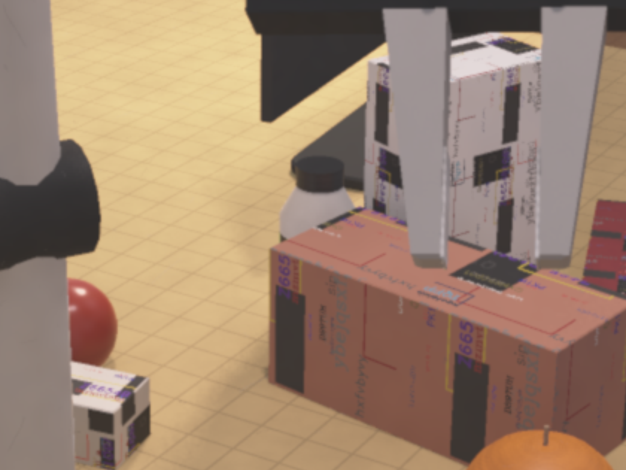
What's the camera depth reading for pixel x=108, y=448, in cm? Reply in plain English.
Estimated at 97 centimetres.

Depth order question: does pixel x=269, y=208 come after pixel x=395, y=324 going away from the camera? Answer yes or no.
Yes

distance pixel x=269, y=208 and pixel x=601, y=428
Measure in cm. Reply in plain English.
Just about 40 centimetres.

